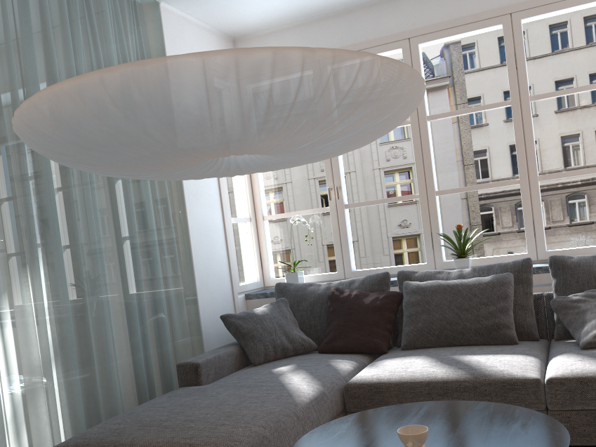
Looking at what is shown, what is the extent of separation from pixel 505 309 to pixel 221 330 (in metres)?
1.92

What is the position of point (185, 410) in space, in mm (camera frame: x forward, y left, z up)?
(2767, 507, -842)

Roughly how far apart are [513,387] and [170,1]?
10.3 feet

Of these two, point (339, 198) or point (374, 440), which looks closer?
point (374, 440)

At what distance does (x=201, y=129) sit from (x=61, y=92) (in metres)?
0.39

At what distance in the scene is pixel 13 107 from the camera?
294 centimetres

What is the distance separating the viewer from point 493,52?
57330 millimetres

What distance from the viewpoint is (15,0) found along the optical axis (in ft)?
10.0

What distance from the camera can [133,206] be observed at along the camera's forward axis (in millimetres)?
3613

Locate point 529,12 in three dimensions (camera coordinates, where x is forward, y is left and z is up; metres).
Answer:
(4.12, -1.52, 1.38)

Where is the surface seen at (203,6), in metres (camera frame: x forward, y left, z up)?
(4.30, 0.63, 1.45)

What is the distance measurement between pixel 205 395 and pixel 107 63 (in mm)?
1928

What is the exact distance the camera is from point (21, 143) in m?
2.95

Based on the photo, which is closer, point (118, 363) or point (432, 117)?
point (118, 363)

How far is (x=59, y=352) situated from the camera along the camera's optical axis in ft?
9.71

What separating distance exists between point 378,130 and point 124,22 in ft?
7.18

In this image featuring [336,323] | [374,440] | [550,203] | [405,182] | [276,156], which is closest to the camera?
[374,440]

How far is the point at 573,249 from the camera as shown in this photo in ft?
13.2

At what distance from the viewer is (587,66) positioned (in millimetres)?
52937

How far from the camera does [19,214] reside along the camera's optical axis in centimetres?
287

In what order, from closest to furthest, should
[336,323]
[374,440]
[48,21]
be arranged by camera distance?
[374,440], [48,21], [336,323]

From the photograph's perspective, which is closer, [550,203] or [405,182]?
[550,203]

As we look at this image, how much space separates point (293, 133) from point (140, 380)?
2074 millimetres
